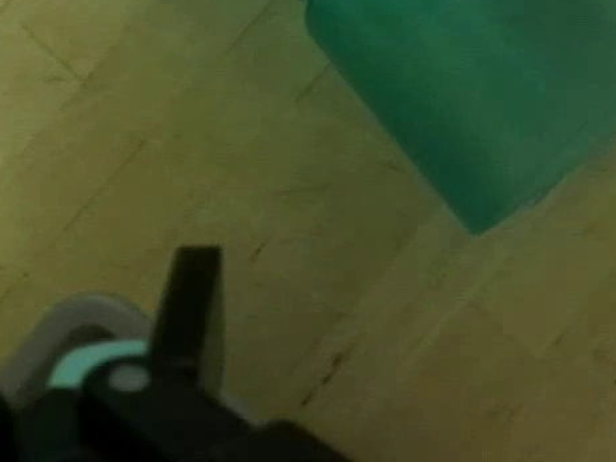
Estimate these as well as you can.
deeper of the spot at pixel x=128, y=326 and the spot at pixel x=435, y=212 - The spot at pixel x=435, y=212.
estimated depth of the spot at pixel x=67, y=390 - 12 cm.
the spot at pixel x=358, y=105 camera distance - 26 cm.
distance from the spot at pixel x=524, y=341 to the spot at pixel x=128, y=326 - 11 cm.
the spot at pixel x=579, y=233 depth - 26 cm.
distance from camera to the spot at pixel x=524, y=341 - 26 cm.
